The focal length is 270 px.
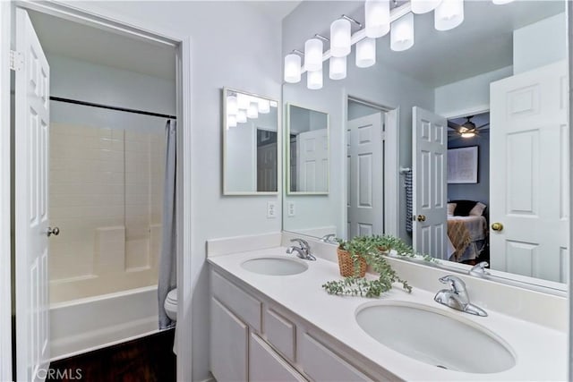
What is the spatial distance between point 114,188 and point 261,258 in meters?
1.85

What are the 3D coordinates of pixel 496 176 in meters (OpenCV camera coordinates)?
(0.77, -0.05, 1.00)

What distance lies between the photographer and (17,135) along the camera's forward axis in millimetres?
1176

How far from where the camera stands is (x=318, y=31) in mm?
1701

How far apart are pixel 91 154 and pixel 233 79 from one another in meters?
1.72

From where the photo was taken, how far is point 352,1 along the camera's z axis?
4.85 ft

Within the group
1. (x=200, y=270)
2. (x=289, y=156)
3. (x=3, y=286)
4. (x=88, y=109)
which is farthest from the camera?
(x=88, y=109)

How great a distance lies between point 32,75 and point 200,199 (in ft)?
3.30

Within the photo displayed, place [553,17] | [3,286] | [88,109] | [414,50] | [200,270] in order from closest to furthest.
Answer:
[553,17]
[3,286]
[414,50]
[200,270]
[88,109]

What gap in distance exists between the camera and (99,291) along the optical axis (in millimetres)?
2506

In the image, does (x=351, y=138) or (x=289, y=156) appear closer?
(x=351, y=138)

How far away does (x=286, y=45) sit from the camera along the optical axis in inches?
75.3

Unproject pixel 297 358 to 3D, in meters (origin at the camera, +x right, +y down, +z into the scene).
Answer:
(0.04, 0.57, 0.93)

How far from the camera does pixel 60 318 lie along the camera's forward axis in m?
1.97

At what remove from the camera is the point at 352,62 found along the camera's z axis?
1566mm

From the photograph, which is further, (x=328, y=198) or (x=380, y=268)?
(x=328, y=198)

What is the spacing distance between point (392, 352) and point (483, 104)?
3.14 ft

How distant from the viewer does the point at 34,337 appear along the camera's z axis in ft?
4.53

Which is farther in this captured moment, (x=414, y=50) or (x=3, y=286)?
(x=414, y=50)

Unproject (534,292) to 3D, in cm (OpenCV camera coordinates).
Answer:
(78, 32, 85)

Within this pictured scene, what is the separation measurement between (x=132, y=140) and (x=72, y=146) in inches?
18.6

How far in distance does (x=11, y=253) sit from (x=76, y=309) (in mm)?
1049

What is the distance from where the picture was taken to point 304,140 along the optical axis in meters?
1.92
